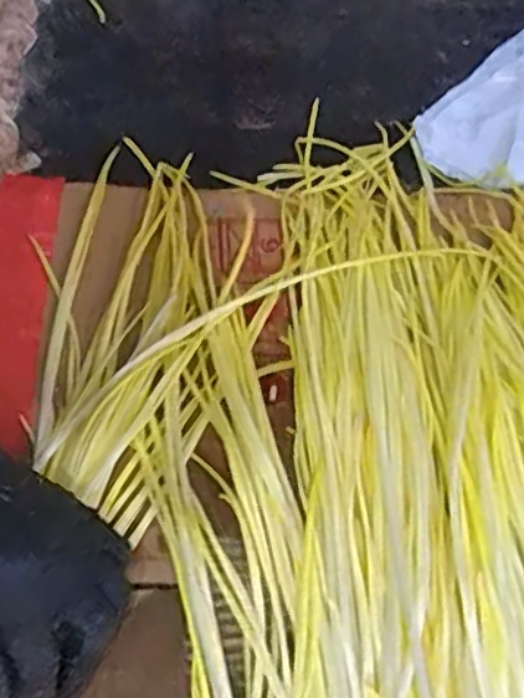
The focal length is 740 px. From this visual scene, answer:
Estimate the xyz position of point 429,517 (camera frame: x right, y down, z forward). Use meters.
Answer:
(0.085, 0.085, 0.381)

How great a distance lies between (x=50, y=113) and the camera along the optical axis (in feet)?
1.95

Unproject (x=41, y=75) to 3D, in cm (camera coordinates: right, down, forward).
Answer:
(-19.1, -23.7, 62.7)

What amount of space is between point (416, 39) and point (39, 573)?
2.104 feet

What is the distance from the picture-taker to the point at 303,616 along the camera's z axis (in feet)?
1.19

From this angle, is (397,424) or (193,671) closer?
(193,671)

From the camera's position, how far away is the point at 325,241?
1.650ft

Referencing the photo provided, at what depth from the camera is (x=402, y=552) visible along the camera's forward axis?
371 millimetres

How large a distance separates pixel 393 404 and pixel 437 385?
0.03 m

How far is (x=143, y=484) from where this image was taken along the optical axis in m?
0.40

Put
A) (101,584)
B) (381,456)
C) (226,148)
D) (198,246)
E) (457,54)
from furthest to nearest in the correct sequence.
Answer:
(457,54)
(226,148)
(198,246)
(381,456)
(101,584)

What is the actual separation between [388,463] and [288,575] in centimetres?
7.8

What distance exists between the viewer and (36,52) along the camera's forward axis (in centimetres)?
64.3

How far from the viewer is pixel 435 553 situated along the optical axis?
36.9 centimetres

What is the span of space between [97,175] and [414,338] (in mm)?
259

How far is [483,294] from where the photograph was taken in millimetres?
485

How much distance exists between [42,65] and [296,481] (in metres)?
0.45

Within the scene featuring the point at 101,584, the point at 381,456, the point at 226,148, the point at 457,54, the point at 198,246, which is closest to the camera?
the point at 101,584

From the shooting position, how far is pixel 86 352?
454mm

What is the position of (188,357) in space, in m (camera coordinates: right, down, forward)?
(-0.045, 0.005, 0.448)

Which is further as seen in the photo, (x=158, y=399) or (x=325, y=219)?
(x=325, y=219)

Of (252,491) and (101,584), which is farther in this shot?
(252,491)

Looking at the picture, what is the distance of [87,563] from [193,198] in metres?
0.29
